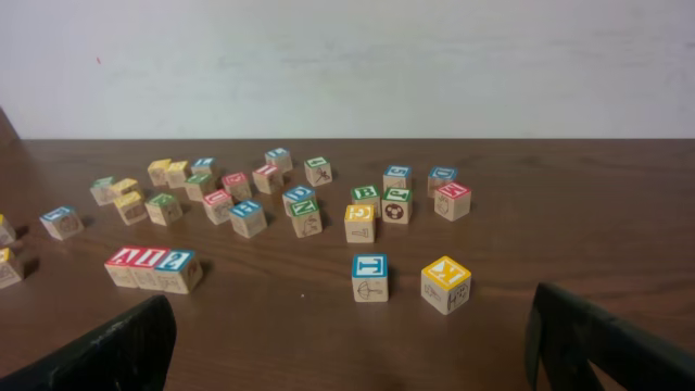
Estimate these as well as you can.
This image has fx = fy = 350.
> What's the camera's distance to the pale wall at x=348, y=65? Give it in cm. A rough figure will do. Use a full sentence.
The z-distance from the camera to the pale wall at x=348, y=65 is 58 cm.
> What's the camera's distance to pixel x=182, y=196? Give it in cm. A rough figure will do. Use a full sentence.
Pixel x=182, y=196 is at a depth of 52 cm.
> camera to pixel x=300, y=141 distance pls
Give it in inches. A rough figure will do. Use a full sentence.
Along the camera's viewing axis, pixel x=300, y=141 is 26 in out.
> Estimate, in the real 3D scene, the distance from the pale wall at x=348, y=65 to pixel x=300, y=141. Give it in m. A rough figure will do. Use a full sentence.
From the pale wall at x=348, y=65 to pixel x=300, y=141 it is 0.16 m.
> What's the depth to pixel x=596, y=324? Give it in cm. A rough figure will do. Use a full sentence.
Seen from the camera, pixel x=596, y=324 lies at a depth of 7 cm.
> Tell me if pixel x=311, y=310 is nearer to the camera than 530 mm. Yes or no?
yes
